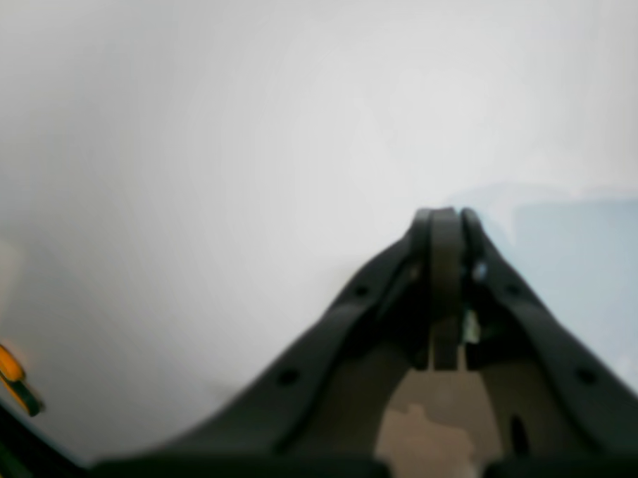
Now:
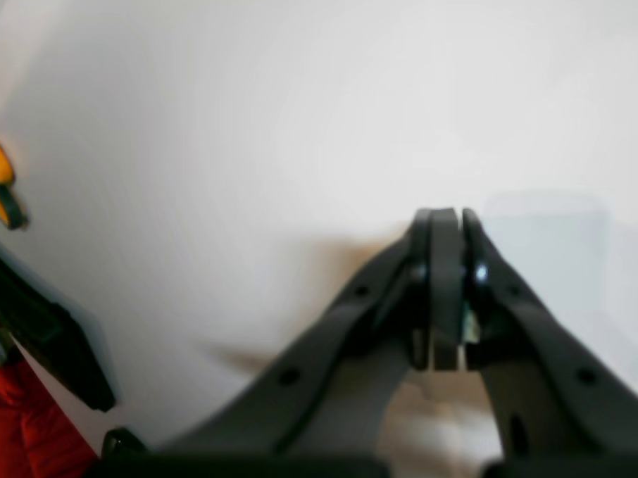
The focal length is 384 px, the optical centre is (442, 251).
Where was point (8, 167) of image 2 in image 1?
[18, 369]
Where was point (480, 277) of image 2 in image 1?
on the gripper
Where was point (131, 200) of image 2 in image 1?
[112, 383]
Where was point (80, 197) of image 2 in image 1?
[76, 385]
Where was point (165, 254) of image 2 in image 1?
[149, 420]
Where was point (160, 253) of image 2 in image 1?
[145, 419]
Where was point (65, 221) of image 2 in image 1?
[70, 403]
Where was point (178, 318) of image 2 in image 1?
hidden
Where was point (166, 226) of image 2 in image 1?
[143, 399]
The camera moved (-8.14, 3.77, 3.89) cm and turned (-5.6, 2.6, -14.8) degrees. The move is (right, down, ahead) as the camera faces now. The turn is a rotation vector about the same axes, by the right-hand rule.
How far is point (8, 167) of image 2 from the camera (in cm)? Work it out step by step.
In image 1: (18, 369)
Lens distortion: too large to triangulate
Estimated depth: about 30.5 cm
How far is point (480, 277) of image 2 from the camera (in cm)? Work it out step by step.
In image 1: it moves with the camera, so can't triangulate
Estimated depth: about 9.4 cm
